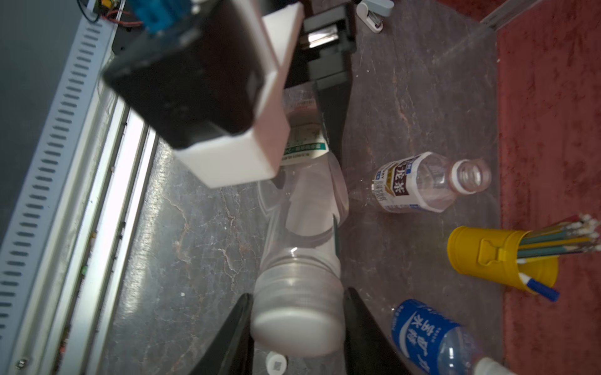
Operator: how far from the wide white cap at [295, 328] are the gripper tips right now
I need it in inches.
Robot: 0.7 in
